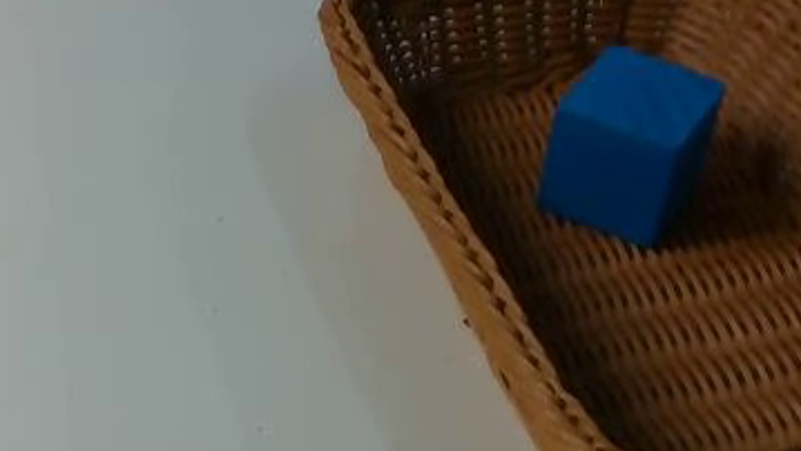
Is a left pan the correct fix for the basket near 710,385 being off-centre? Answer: no
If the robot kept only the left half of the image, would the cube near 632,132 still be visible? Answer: no
